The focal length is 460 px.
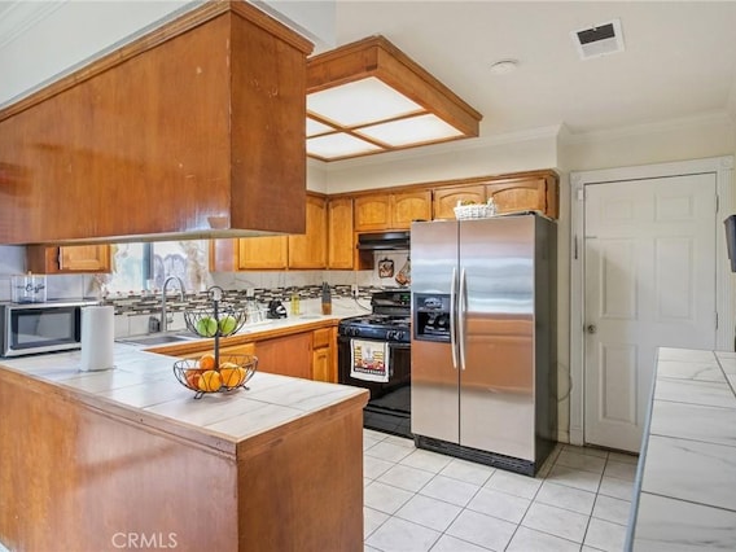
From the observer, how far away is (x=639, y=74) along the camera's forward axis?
8.51 ft

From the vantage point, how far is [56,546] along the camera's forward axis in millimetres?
1763

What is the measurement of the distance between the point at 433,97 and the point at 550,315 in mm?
1901

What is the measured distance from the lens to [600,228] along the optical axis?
3671 mm

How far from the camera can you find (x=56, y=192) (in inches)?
69.2

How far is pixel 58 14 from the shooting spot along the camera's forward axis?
167cm

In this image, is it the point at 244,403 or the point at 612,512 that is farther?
the point at 612,512

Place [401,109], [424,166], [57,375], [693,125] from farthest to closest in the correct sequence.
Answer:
[424,166], [693,125], [401,109], [57,375]

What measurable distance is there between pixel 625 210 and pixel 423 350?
73.8 inches

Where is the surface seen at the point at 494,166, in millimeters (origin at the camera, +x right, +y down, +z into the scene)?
(1018, -886, 3754)

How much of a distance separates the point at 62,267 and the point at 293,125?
6.21ft

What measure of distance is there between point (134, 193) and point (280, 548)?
3.83ft

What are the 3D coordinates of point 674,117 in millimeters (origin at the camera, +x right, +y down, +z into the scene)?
(2156, -1119, 3318)

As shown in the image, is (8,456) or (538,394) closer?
(8,456)

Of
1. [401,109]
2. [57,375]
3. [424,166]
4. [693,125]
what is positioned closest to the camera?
[57,375]

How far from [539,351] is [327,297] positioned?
7.54 ft

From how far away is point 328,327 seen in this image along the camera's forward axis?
166 inches

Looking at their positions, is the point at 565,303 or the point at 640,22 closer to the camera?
the point at 640,22

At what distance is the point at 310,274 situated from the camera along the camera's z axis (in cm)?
497

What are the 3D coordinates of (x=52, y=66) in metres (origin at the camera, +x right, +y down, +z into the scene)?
(-1.18, -0.78, 1.67)

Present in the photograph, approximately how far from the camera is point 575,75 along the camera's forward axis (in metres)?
2.59

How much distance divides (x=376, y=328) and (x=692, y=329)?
2319 mm

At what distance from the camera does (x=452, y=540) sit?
2.36 meters
